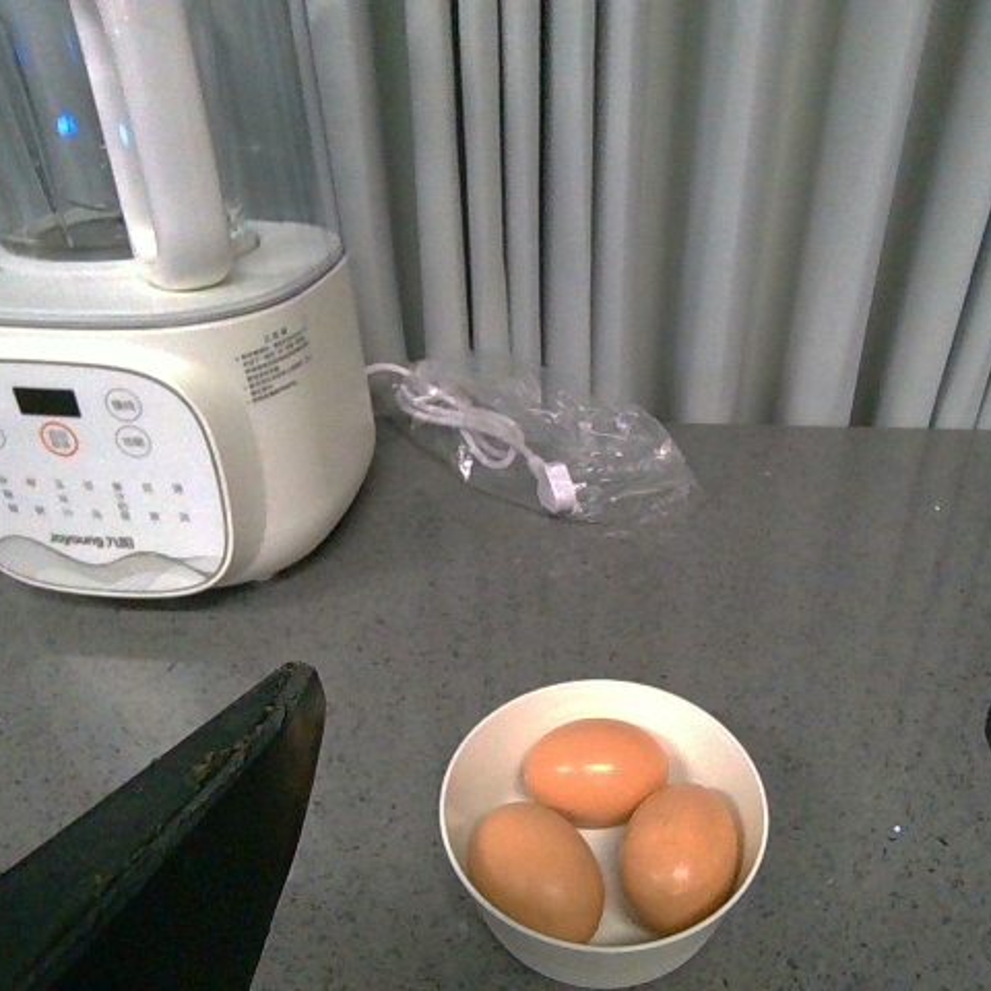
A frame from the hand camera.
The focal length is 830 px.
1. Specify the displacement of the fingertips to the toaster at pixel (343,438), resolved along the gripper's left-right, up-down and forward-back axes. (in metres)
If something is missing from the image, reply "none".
none
